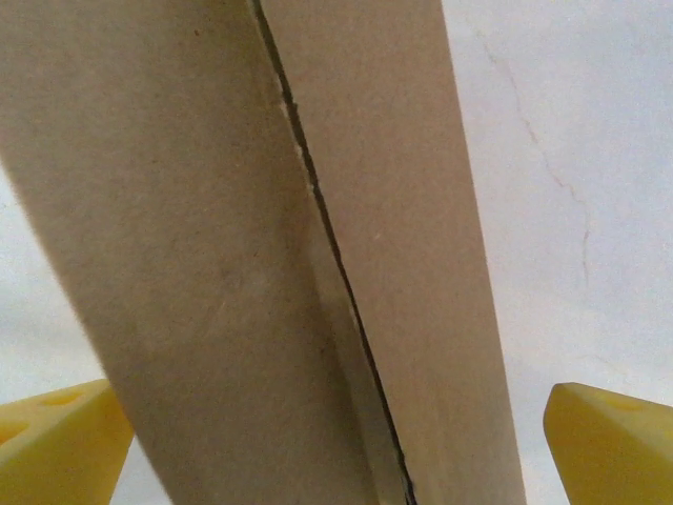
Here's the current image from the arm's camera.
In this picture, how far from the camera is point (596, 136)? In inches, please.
The camera is 12.3 inches from point (596, 136).
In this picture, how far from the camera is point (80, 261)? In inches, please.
The camera is 2.6 inches from point (80, 261).
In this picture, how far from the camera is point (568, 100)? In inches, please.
The camera is 11.7 inches from point (568, 100).
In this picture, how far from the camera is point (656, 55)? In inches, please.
The camera is 12.5 inches from point (656, 55).
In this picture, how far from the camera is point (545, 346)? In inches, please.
The camera is 13.2 inches from point (545, 346).
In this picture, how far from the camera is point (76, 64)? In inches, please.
The camera is 2.4 inches from point (76, 64).
